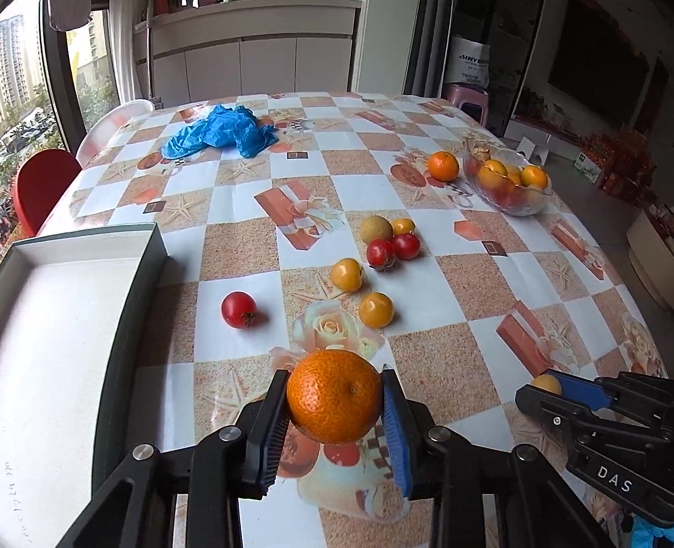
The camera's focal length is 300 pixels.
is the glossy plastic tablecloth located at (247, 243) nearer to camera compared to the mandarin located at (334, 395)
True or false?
False
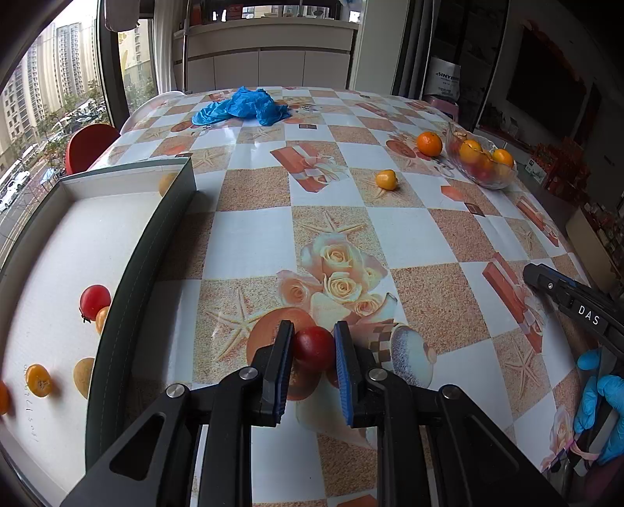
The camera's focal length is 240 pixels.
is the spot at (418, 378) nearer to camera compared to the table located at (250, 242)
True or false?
True
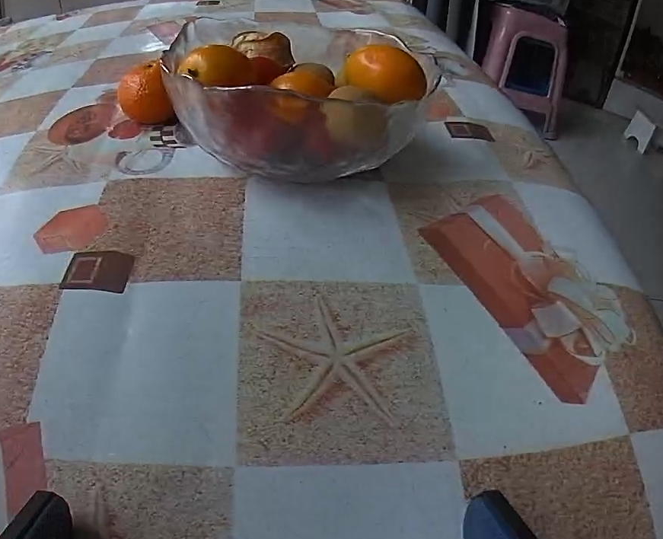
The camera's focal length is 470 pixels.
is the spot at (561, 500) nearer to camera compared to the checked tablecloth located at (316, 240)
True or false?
True
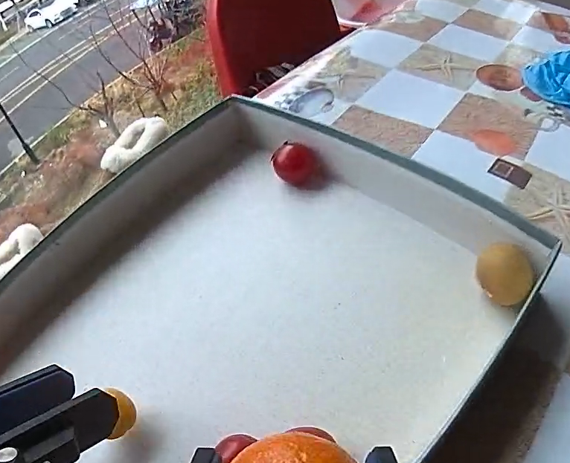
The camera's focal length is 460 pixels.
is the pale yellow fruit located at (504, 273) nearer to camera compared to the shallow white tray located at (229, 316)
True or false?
True
